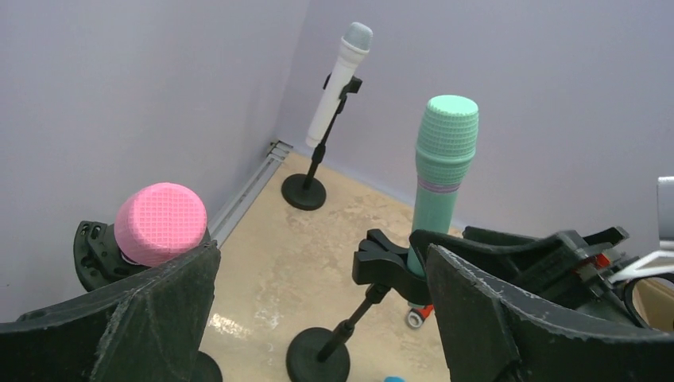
For someone looking through this camera's viewfinder, is the pink microphone @ (161, 224) on their left or right?
left
Suppose the green microphone @ (446, 158) was the goal and the gripper had been traveling to the right as the camera sees it. Has it overshot or stopped short?
stopped short
After a quarter turn clockwise, is the pink microphone @ (161, 224) above or below the green microphone @ (446, 158)?
above
Does the pink microphone @ (161, 224) fail to be nearer the lens than the green microphone @ (446, 158)?
no
